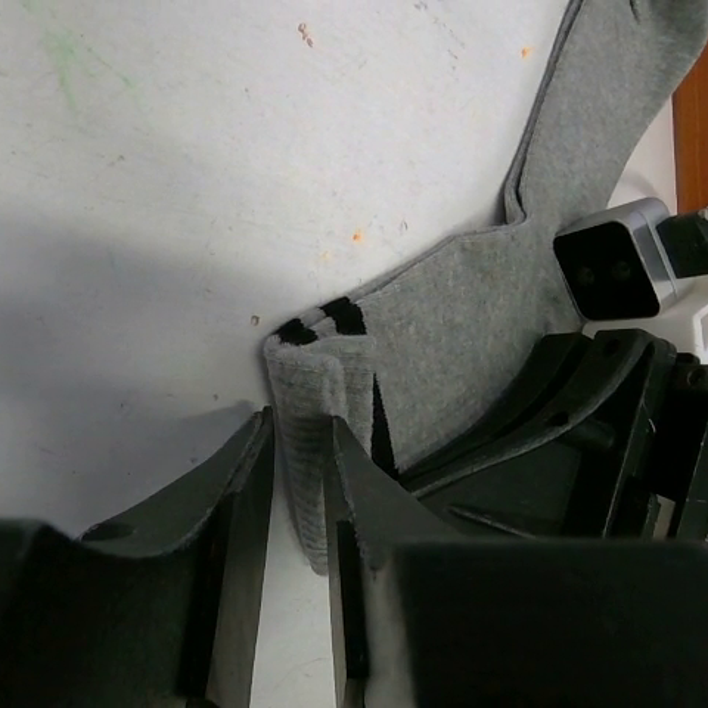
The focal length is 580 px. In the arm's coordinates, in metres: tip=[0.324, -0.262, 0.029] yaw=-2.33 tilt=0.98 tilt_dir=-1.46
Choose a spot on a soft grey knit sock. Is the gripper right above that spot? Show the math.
Soft grey knit sock: at (406, 357)
Spot straight below the gripper: (278, 419)
Gap right in the picture ≈ 0.055 m
Gap up in the picture ≈ 0.010 m
Picture right, in the arm's axes = (cos(yaw), sin(yaw)) = (cos(-2.33), sin(-2.33)) = (-0.688, -0.725)
Picture up, in the arm's axes = (-sin(yaw), cos(yaw)) = (0.725, -0.688)
Move = gap right × picture right + gap up × picture up = 0.055 × (-0.688, -0.725) + 0.010 × (0.725, -0.688) = (-0.031, -0.047) m
New position = tip + move = (0.324, -0.262) + (-0.031, -0.047) = (0.293, -0.309) m
Distance to move = √((-0.031)² + (-0.047)²) = 0.056 m
Lined up (within 0.02 m)? 0.056 ≥ 0.02, so no
